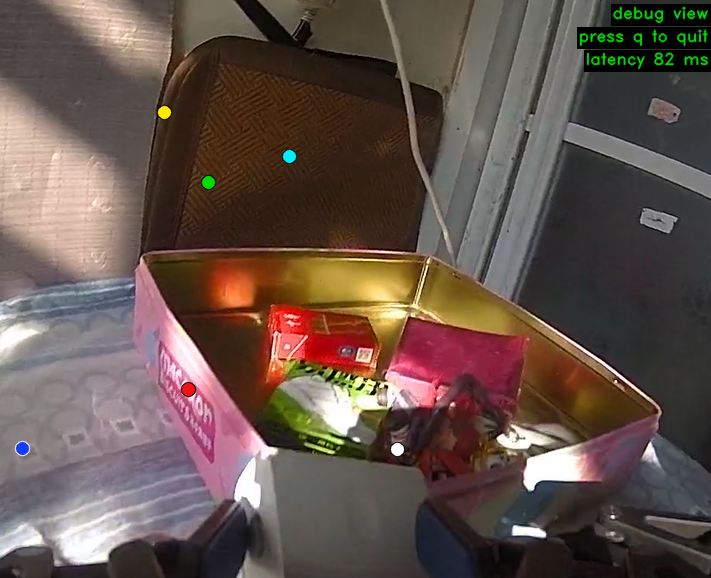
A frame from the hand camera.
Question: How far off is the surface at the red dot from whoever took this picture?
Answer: Around 12.6 inches.

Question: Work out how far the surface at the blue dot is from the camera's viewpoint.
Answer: Around 11.4 inches.

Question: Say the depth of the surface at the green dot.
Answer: Around 19.9 inches.

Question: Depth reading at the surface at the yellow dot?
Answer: Around 17.8 inches.

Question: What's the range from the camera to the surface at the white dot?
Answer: Around 12.6 inches.

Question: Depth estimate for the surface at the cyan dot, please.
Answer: Around 21.6 inches.

